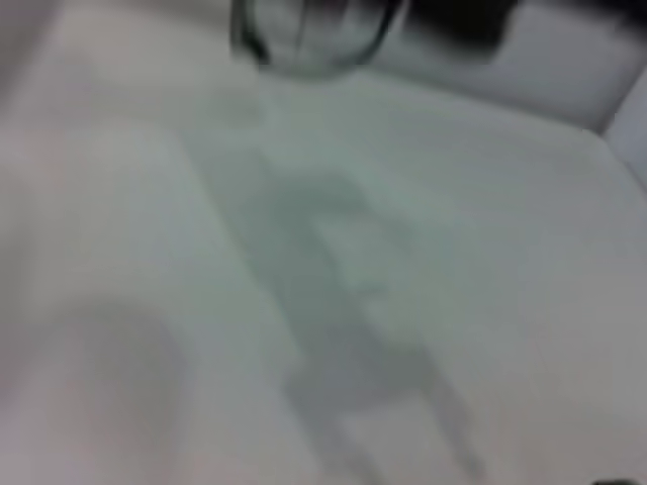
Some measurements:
(1) Report the depth value at pixel <216, 461>. I need it in cm. Reply in plain English.
Solution: Maybe 28.1 centimeters.
(2) How far is it from pixel <534, 123> over to pixel <79, 178>? I need it in cm. Reply in plain English.
Solution: roughly 51.5 centimeters
(3) Which one is more in the foreground, pixel <555, 103> or pixel <56, 226>? Reply in plain English.
Solution: That would be pixel <56, 226>.
